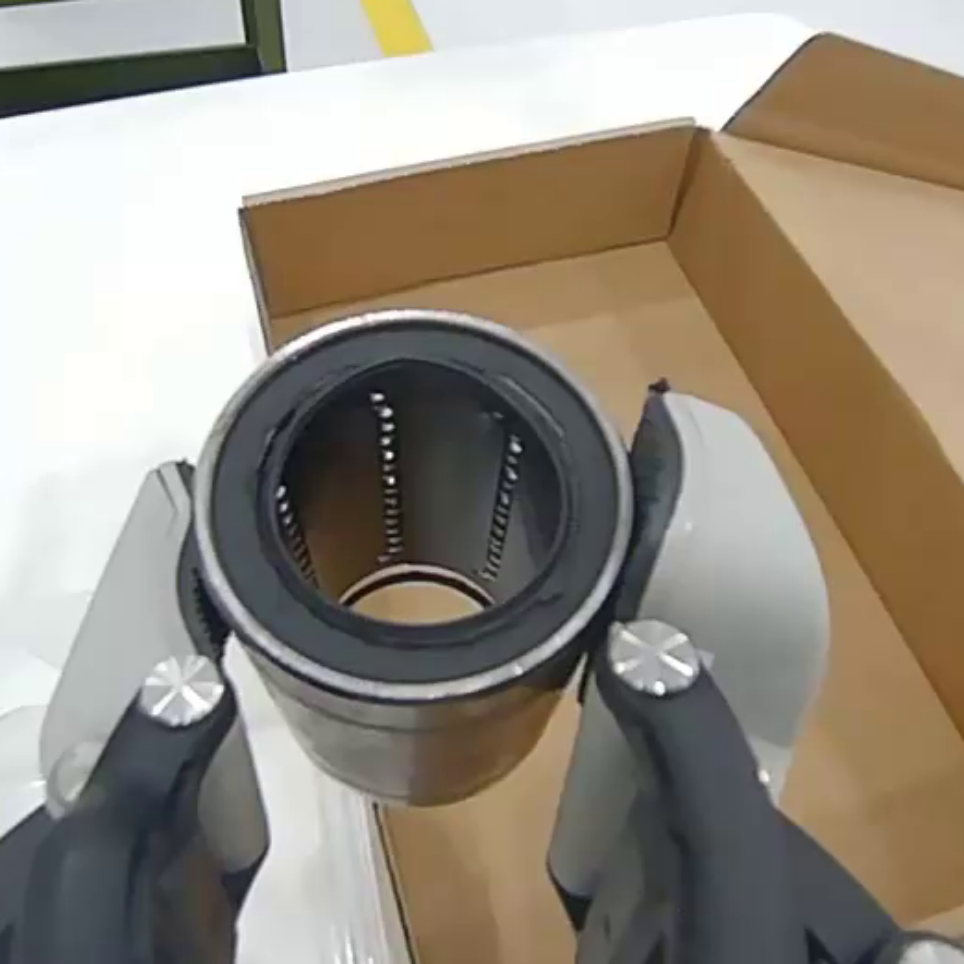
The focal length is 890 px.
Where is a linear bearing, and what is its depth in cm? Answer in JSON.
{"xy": [401, 654], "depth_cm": 10.0}
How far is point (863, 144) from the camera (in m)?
0.41
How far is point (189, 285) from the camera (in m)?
0.43
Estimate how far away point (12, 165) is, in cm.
48.1
